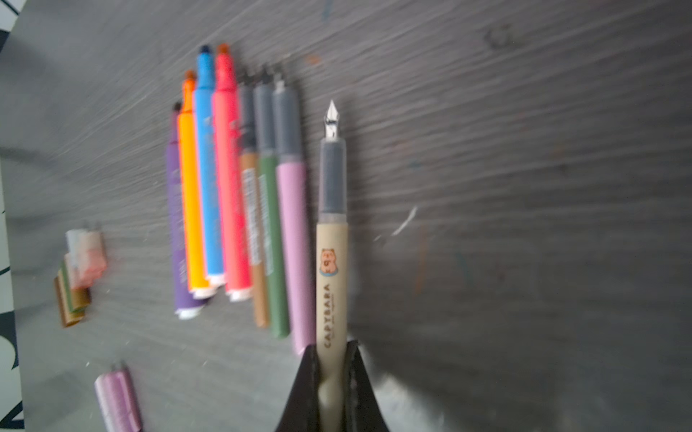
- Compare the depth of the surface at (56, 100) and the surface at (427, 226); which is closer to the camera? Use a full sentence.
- Checking the surface at (56, 100) against the surface at (427, 226), the one with less depth is the surface at (427, 226).
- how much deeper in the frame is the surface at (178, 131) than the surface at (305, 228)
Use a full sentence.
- The camera's distance to the surface at (178, 131) is greater than its distance to the surface at (305, 228) by 1.4 inches.
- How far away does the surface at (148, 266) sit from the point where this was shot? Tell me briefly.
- The scene depth at the surface at (148, 266) is 7.6 inches.
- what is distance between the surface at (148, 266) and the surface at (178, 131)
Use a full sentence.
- Measured in 3D, the distance from the surface at (148, 266) to the surface at (178, 131) is 4.4 inches.
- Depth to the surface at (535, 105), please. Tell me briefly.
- The surface at (535, 105) sits 2.8 inches from the camera.
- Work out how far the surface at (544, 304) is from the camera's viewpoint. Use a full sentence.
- Along the camera's viewing axis, the surface at (544, 304) is 2.8 inches out.
